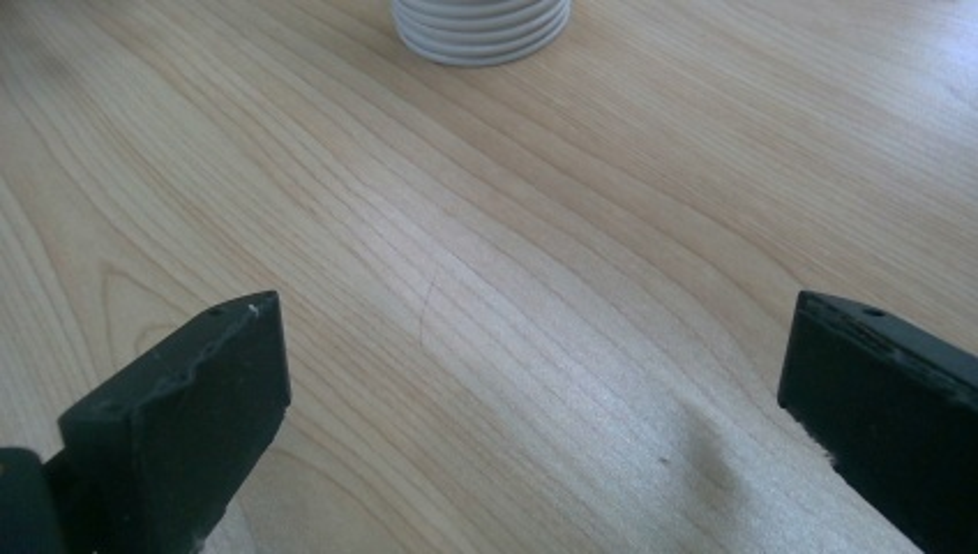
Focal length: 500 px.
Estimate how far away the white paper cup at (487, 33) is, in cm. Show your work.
Actual size ≈ 6.0 cm
Opposite edges: (400, 33), (557, 33)
Apparent size = 557 - 400 = 157 px
Depth = focal length · actual size / apparent size = 500 · 6.0 / 157 = 19.1 cm
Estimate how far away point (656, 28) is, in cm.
19.2
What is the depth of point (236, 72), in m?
0.199
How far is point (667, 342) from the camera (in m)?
0.128
